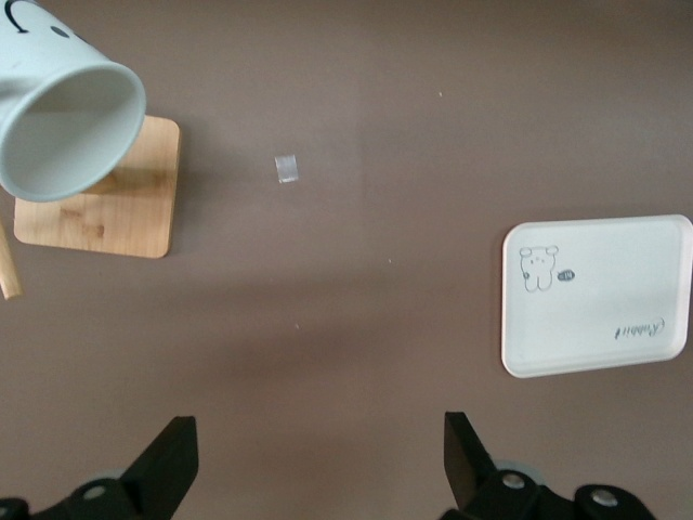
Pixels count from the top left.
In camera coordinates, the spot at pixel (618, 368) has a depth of 0.631 m.
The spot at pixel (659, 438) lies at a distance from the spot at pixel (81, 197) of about 0.890 m.
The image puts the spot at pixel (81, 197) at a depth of 0.468 m.
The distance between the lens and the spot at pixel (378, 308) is 0.553 m.
